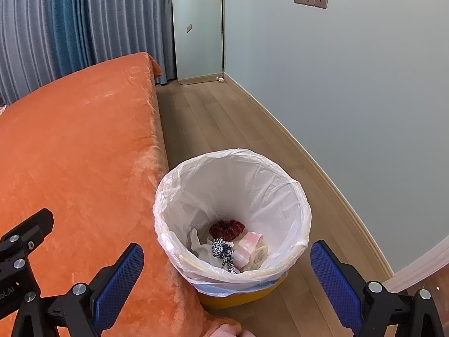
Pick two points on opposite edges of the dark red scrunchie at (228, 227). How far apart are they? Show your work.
Physical size: about 7.9 cm
Edge pixels: (210, 226), (242, 232)
Size in pixels = sqrt((242 - 210)^2 + (232 - 226)^2) = 33 px
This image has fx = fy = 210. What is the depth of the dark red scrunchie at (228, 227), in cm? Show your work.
Depth = focal length * physical size / size in pixels = 210 * 7.9 / 33 = 50.3 cm
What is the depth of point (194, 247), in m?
0.446
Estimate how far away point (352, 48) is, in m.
0.607
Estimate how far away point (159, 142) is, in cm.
54.4
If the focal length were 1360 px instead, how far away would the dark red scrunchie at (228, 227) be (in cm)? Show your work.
Depth = focal length * physical size / size in pixels = 1360 * 7.9 / 33 = 325.6 cm
